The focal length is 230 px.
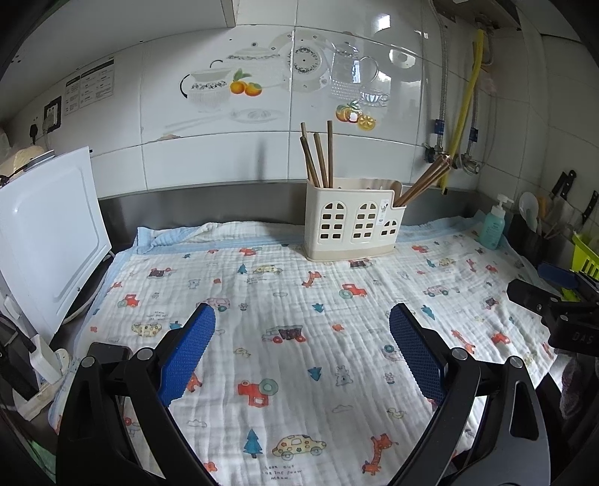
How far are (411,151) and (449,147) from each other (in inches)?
5.78

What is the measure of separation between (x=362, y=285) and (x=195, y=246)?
338mm

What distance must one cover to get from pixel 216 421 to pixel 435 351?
219 mm

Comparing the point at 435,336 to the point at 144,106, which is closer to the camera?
the point at 435,336

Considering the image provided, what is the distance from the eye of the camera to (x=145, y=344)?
232 mm

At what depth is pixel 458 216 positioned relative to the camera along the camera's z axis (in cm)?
63.2

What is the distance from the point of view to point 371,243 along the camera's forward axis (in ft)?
1.424

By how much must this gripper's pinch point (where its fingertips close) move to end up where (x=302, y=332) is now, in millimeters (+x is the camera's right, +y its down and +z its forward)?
(1, 84, 155)

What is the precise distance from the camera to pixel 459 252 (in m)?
0.474

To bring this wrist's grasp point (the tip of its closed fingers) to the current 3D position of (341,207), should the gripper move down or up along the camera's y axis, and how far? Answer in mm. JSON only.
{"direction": "up", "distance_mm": 93}

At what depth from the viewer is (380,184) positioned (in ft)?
1.442

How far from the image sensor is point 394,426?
16.8cm

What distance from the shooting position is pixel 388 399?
200mm

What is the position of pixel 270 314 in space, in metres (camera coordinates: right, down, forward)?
(-0.043, 0.101, 0.308)

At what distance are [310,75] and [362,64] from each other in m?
0.127

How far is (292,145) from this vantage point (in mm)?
464

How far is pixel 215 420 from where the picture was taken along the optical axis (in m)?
0.169

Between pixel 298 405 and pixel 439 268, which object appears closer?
pixel 298 405

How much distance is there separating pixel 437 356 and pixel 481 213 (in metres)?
0.765

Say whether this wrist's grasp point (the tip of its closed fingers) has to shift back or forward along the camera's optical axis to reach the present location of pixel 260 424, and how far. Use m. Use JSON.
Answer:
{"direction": "forward", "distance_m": 0.042}

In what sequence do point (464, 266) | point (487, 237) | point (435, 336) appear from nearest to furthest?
point (435, 336), point (464, 266), point (487, 237)

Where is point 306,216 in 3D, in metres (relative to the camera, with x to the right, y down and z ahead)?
(0.007, -0.046, 0.422)

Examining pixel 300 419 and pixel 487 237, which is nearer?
pixel 300 419

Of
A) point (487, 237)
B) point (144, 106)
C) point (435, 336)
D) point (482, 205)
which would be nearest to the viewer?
point (435, 336)

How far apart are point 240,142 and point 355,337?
0.418 metres

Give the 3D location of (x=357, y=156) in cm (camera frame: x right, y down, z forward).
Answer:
(12.9, -20.0, 50.4)

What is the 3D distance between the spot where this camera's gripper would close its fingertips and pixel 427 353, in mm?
77
